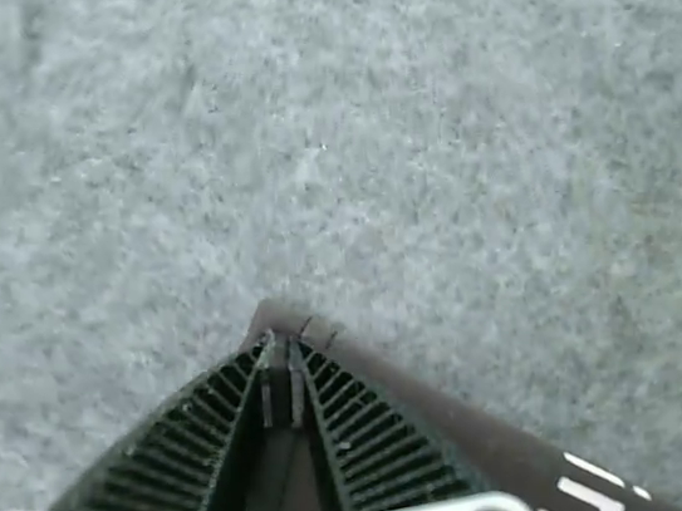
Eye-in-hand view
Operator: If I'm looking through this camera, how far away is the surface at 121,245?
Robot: roughly 5 in
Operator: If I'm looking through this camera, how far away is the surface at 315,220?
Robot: roughly 5 in
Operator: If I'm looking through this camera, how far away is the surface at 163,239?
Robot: roughly 5 in
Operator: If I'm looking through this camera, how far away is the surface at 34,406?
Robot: roughly 5 in
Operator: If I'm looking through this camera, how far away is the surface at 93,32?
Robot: roughly 5 in
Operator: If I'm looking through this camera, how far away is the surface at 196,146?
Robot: roughly 5 in
